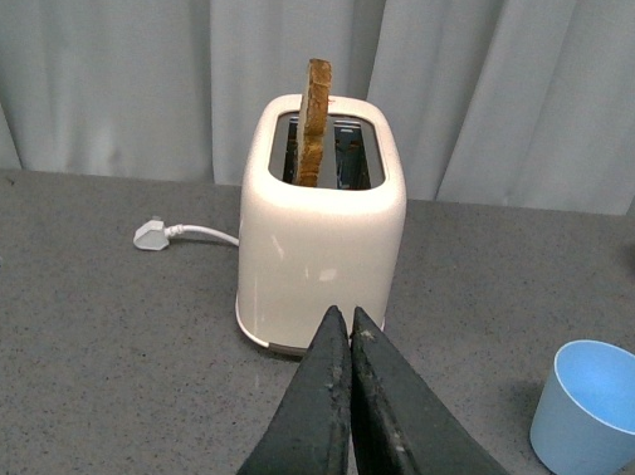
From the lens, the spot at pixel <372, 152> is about 43.1 cm away.
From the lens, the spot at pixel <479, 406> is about 42.7 cm away.
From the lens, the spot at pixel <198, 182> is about 68.3 cm away.
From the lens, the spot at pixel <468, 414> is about 41.9 cm away.
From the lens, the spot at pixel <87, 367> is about 41.8 cm away.
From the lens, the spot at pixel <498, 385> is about 44.6 cm away.
